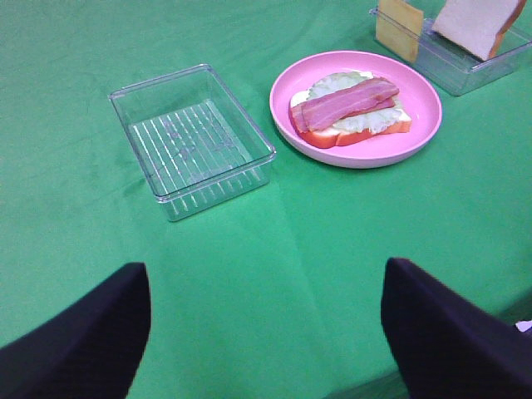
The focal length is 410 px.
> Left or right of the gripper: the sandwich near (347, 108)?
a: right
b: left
a
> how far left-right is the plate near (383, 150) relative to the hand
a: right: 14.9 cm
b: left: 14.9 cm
a
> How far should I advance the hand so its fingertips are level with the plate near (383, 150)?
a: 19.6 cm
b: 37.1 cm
b
